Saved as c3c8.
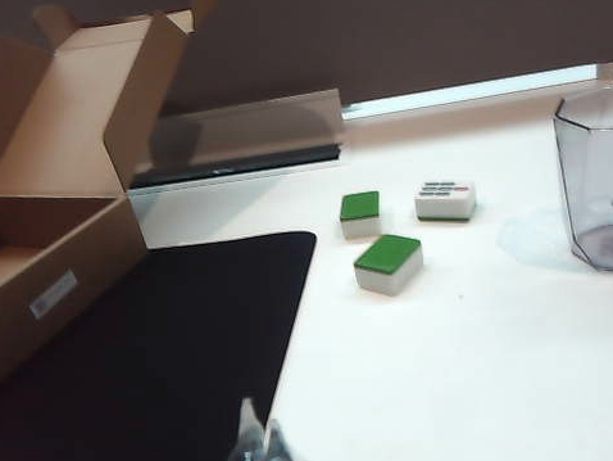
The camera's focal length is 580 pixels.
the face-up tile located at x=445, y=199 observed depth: 46.7 cm
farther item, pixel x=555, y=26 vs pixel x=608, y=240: pixel x=555, y=26
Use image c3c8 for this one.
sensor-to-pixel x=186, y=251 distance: 52.5 cm
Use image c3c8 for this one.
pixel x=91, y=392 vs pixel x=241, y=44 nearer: pixel x=91, y=392
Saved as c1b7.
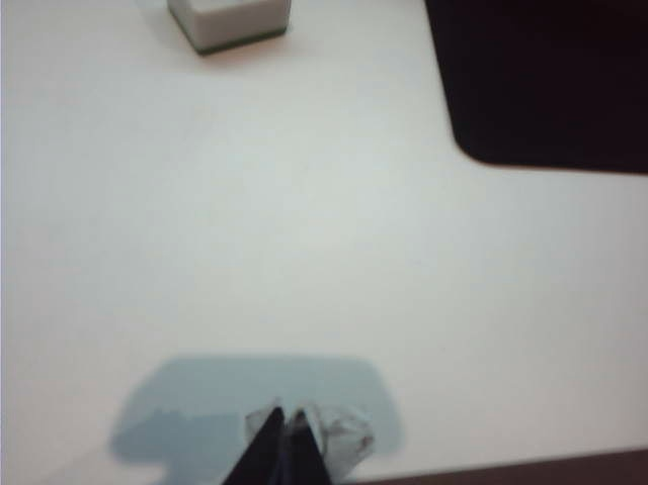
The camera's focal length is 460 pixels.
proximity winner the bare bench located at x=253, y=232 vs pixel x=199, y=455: pixel x=199, y=455
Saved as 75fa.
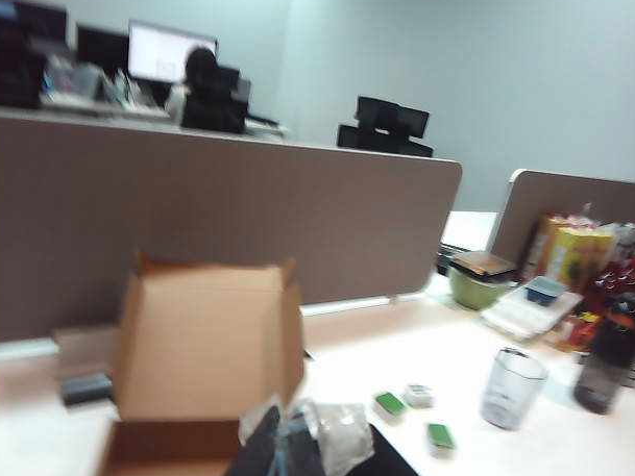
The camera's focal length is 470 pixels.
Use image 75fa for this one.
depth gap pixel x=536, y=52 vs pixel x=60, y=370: 221.0 cm
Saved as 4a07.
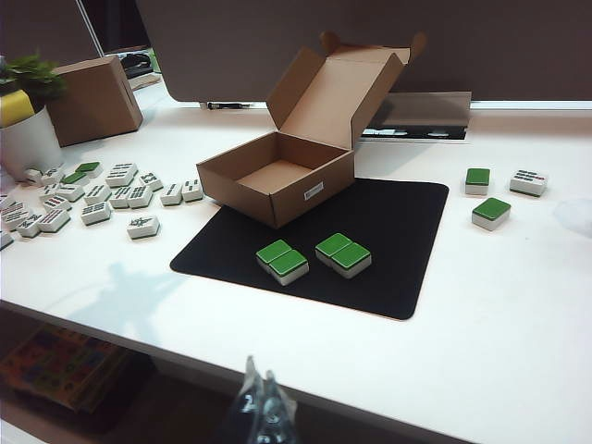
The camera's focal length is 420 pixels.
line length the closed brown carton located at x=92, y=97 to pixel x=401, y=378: 99.1 cm
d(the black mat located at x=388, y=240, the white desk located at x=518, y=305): 18.3 cm
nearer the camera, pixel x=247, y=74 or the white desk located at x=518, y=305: the white desk located at x=518, y=305
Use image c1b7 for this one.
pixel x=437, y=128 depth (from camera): 20.6 cm
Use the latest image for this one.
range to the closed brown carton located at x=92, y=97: 104.8 cm
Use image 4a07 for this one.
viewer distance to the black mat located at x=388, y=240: 59.7 cm
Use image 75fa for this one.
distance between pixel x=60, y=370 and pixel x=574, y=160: 280.3 cm
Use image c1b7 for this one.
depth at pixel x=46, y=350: 13.6 cm
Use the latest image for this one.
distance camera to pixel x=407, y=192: 68.3 cm
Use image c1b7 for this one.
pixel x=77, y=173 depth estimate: 16.1 cm
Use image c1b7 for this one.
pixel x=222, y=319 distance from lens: 15.1 cm
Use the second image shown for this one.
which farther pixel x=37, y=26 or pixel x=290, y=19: pixel x=290, y=19
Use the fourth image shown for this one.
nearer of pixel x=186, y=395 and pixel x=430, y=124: pixel x=430, y=124
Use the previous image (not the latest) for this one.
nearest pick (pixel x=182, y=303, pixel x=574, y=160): pixel x=182, y=303
